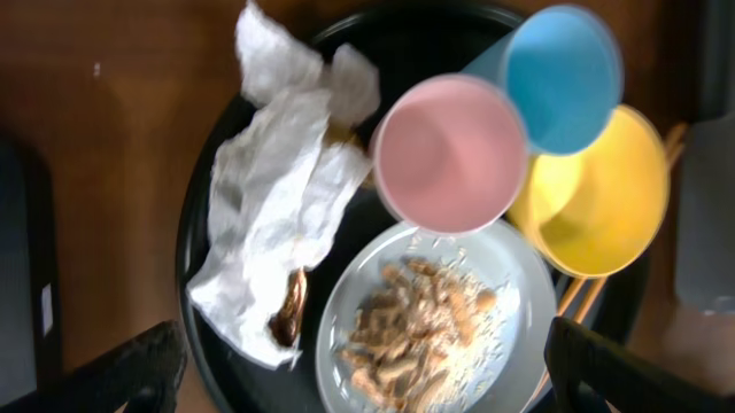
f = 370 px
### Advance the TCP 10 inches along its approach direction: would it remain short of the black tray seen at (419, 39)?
no

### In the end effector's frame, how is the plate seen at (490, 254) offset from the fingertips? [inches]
The hand-frame displacement from the fingertips to the plate seen at (490, 254) is 3.7 inches right, 3.3 inches down and 6.7 inches forward.

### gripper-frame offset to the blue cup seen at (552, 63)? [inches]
Move 4.4 inches right, 2.0 inches up and 6.6 inches forward.

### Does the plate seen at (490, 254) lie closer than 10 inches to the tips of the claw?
yes

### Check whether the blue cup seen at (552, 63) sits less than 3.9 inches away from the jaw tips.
no

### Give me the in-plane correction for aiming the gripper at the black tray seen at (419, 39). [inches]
Just 1.4 inches right and 2.5 inches up.

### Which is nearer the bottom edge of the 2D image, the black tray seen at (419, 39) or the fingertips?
The fingertips are closer to the bottom edge than the black tray seen at (419, 39).

